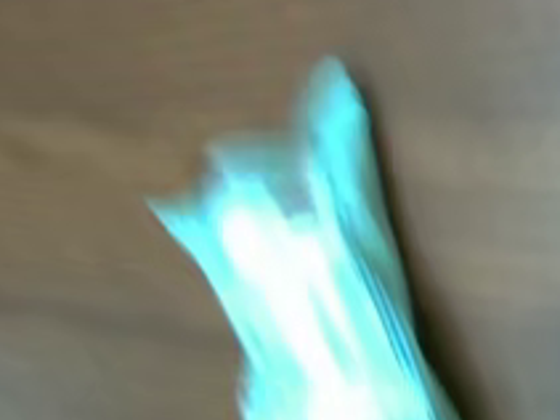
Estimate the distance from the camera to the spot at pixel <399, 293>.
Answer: 10.1 in
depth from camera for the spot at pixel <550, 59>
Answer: 9.2 in
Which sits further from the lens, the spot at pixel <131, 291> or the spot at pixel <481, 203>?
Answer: the spot at pixel <131, 291>
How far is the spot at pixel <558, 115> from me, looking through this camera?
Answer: 9.2 in
